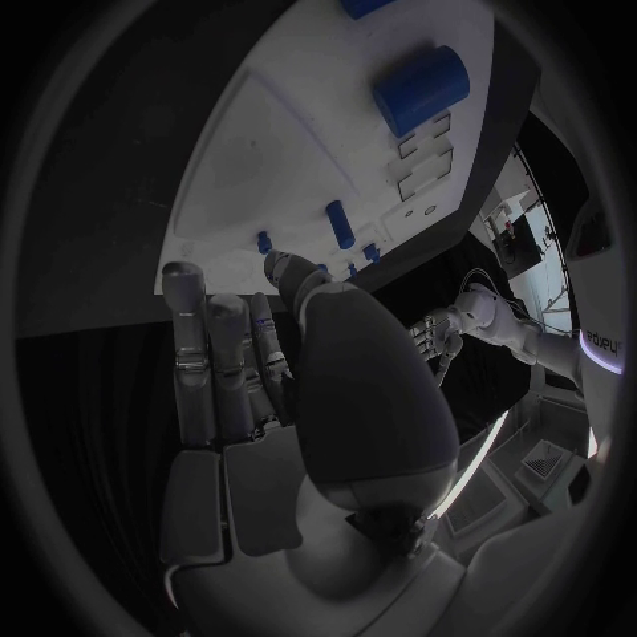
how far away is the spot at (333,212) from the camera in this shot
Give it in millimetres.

Roughly 155 millimetres from the viewpoint.

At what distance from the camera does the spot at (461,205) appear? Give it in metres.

0.268 metres.

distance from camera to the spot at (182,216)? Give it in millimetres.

Maybe 96 millimetres.

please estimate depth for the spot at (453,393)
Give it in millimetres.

Roughly 972 millimetres.

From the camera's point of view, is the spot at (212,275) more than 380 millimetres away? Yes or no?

No.

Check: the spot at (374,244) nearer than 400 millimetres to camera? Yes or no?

Yes.

